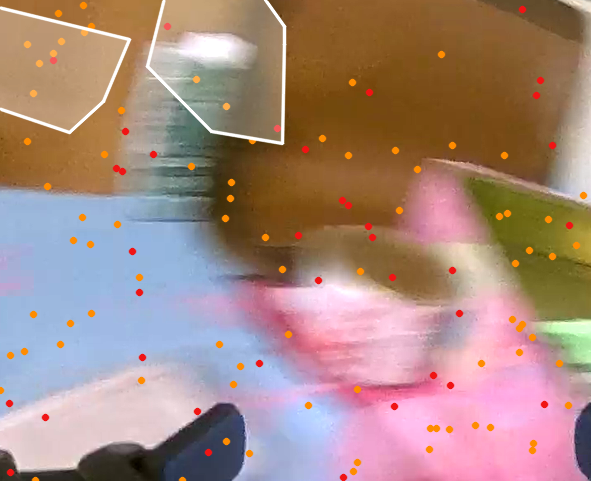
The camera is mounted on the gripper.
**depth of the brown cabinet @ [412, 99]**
505 mm

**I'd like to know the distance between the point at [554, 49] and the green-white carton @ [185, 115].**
348 mm

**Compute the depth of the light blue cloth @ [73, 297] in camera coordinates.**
317 mm

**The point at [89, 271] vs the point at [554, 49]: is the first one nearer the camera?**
yes

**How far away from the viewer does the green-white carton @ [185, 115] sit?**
409 mm

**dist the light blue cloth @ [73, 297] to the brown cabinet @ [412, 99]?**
324 mm

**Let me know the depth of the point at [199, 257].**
397 mm

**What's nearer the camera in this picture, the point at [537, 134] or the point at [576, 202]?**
the point at [576, 202]

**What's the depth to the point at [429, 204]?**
420 mm

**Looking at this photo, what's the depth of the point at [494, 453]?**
257 mm

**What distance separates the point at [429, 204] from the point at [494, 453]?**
204 mm

